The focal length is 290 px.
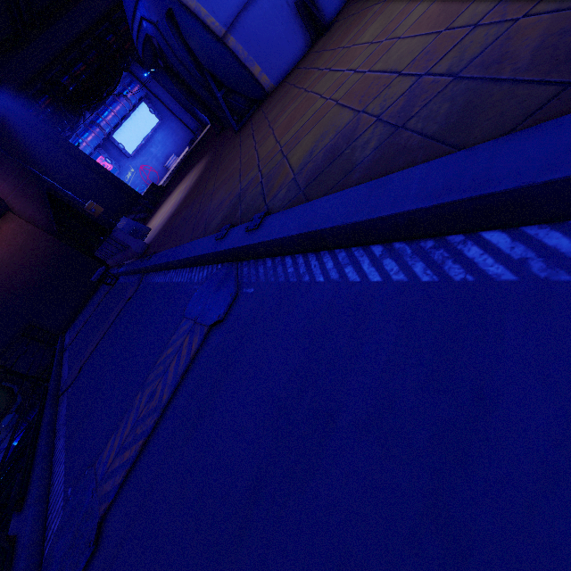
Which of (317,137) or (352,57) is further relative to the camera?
(352,57)

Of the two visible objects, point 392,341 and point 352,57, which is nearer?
point 392,341

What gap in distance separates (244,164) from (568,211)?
5.07 m

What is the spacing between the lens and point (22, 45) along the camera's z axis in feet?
50.7

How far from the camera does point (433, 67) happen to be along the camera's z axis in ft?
7.45

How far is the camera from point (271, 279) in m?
2.45

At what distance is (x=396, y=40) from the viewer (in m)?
3.22

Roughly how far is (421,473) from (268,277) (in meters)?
1.81

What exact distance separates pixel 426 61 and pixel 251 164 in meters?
3.15

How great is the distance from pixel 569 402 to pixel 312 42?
9.82 meters

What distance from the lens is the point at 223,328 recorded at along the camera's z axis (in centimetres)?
257

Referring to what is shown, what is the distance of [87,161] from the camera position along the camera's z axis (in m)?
17.6

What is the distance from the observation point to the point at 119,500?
7.25 feet

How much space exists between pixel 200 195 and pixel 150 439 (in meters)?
5.96

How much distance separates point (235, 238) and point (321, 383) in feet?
7.23

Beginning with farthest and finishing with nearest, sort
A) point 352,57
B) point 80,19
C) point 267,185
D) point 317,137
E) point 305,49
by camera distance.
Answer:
point 80,19 > point 305,49 > point 352,57 > point 267,185 > point 317,137

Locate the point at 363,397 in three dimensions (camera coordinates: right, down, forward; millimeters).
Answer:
(348, 499, 1272)

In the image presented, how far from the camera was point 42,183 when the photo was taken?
1599 centimetres

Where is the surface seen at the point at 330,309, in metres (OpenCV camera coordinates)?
(0.27, 0.14, 1.73)

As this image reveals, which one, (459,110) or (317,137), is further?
(317,137)

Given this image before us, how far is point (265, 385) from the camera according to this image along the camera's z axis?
177cm

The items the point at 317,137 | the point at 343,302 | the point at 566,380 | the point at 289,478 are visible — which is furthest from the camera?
the point at 317,137

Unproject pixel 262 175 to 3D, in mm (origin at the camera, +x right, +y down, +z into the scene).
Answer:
(-324, -1569, 4066)
